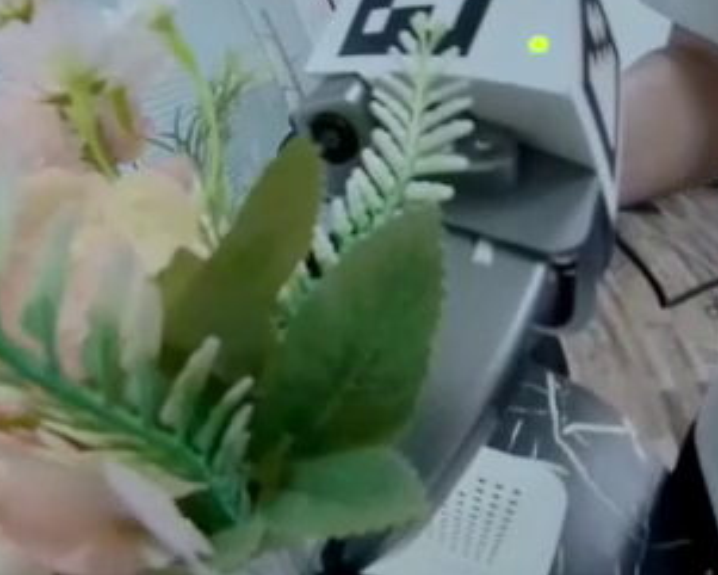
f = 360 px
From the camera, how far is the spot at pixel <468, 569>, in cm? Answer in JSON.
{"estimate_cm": 35.1}
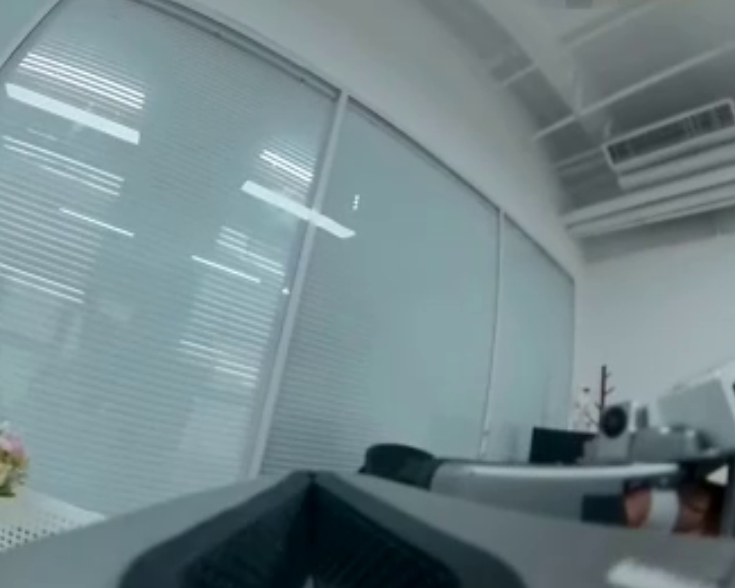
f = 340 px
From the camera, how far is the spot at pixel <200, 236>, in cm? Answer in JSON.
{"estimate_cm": 86.0}
